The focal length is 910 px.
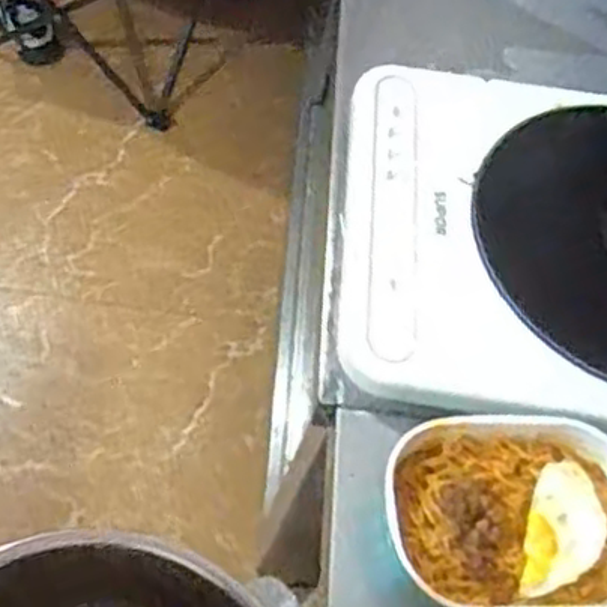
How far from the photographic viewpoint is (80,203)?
4.664 feet

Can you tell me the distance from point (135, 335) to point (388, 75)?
0.802 meters

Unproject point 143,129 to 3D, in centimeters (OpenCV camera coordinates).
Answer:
(-26.9, -29.2, 149.2)

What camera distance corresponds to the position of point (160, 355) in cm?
135.3

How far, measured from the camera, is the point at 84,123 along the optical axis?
147.3 centimetres

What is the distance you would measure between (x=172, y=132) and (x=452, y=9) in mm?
807

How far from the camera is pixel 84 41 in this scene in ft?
4.884

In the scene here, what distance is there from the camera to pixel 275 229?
1.440 meters

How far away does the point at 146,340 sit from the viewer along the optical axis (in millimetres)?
1363

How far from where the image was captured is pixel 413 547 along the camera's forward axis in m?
0.514

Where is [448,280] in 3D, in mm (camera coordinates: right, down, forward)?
(87, -17, 590)

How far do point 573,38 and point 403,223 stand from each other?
284 millimetres

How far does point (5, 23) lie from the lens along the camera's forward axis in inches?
58.49

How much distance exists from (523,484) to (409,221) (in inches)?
6.81

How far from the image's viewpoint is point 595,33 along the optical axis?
77.9 centimetres

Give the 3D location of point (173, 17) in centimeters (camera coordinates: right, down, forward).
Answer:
(-22.9, -50.7, 155.3)

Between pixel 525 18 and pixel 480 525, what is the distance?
1.484 ft
